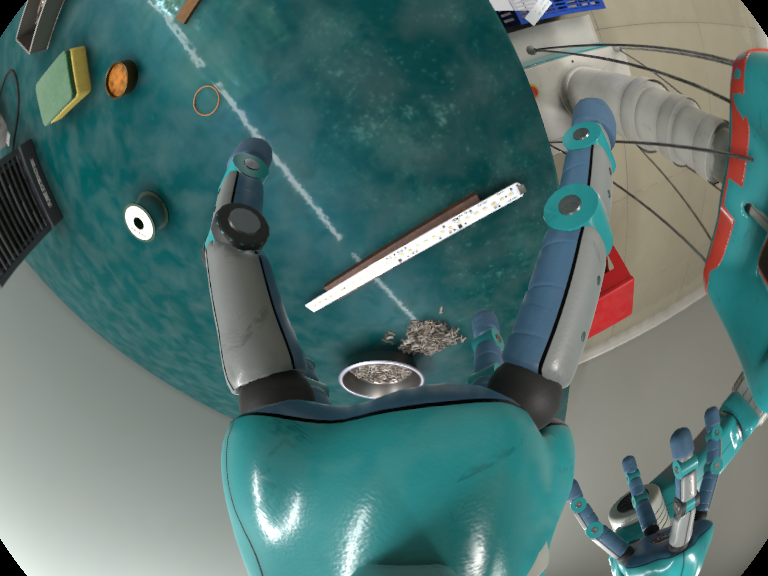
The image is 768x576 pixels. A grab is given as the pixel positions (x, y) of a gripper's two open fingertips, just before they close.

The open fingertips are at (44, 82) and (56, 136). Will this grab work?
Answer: No

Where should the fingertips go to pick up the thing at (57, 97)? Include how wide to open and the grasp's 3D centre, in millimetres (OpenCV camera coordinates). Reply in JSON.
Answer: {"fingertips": [[75, 112], [77, 43]], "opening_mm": 87, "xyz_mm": [-346, -235, 94]}

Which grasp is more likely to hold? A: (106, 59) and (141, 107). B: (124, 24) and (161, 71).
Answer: A

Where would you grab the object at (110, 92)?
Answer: [[125, 50], [125, 105]]

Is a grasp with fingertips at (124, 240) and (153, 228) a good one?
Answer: No

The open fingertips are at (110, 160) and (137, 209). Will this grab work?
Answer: No

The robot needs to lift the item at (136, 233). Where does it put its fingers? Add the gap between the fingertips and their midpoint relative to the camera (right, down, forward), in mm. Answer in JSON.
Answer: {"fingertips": [[133, 188], [167, 235]], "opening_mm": 75, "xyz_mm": [-278, -90, 236]}

